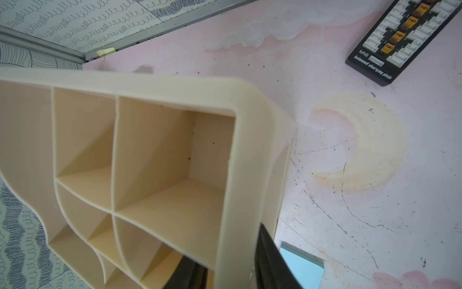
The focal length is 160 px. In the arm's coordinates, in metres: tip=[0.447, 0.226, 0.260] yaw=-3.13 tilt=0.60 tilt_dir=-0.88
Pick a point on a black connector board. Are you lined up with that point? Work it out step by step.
Black connector board: pixel (413, 20)
Spot straight below the gripper: (229, 233)
Offset right in the picture ≈ 0.175 m
Offset up in the picture ≈ 0.201 m
Picture right, in the arm's axes = (cos(yaw), sin(yaw)) = (cos(-3.13), sin(-3.13)) = (-1.000, -0.012)
Picture up, in the arm's axes = (-sin(yaw), cos(yaw)) = (0.012, -1.000)
Move = offset right · picture right + offset up · picture up = 0.175 · (-1.000, -0.012) + 0.201 · (0.012, -1.000) = (-0.173, -0.203) m
Target = tip + move = (0.447, 0.226) + (-0.173, -0.203) = (0.274, 0.023) m
Distance to move = √((-0.173)² + (-0.203)²) = 0.267 m
Lined up (within 0.02 m)? 0.267 ≥ 0.02, so no
